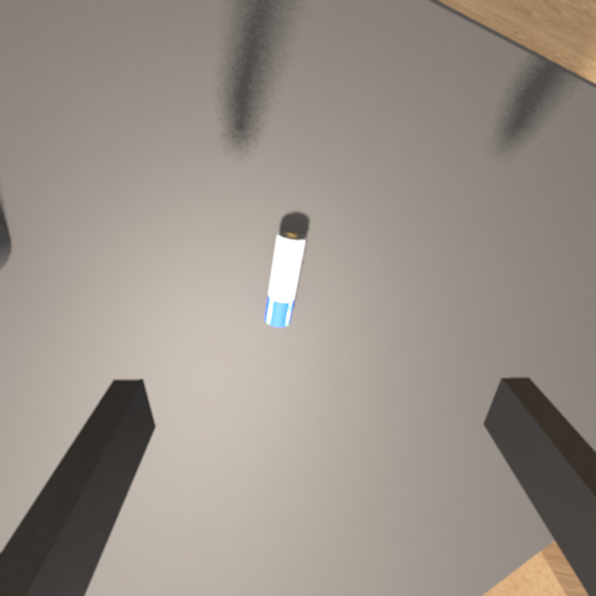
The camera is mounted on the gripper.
real distance the battery at <284, 277> to the point at <167, 316> - 76 mm
the battery at <284, 277> camera distance - 172 mm
line length the point at <212, 158> to the point at <12, 153> - 89 mm
lens-to-point at <212, 158> distance - 157 mm
